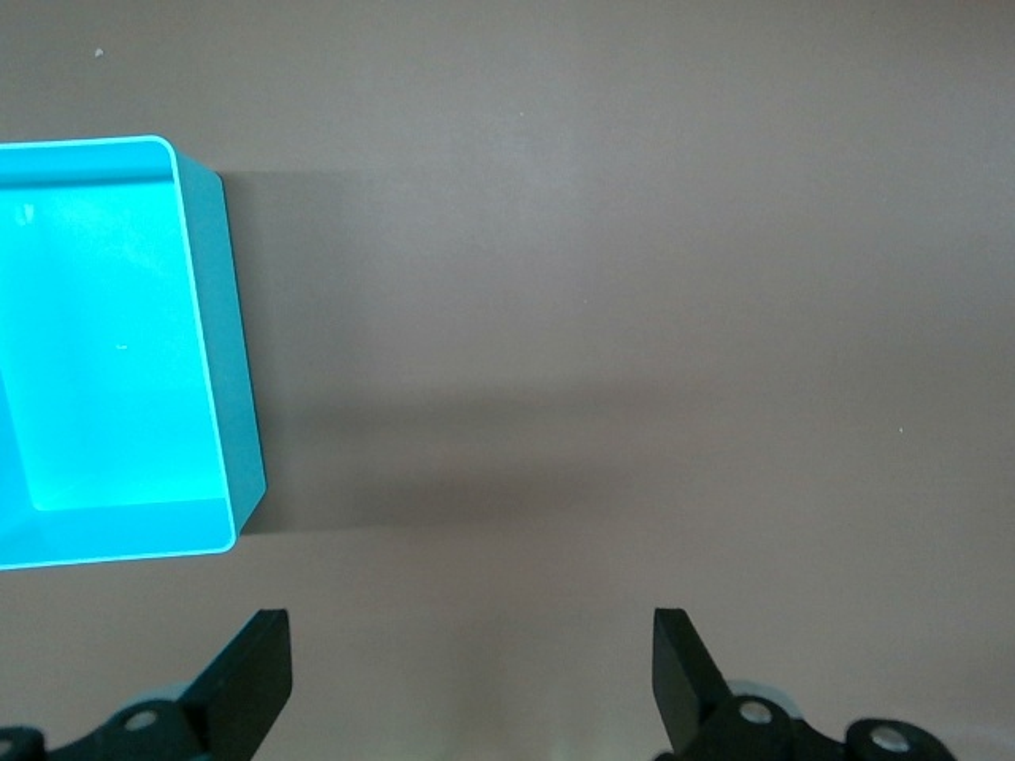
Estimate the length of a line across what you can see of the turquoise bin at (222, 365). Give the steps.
Actual span ~ 32.7 cm
Opposite edges: (133, 137), (133, 558)
Apparent span = 558 - 137 = 421 px
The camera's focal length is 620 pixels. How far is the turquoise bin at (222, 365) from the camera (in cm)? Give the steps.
Distance = focal length * actual span / apparent span = 620 * 32.7 / 421 = 48.2 cm
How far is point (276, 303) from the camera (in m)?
0.555
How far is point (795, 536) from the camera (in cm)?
62.1
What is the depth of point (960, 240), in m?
0.565
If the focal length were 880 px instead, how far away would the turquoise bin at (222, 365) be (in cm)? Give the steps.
Distance = focal length * actual span / apparent span = 880 * 32.7 / 421 = 68.4 cm
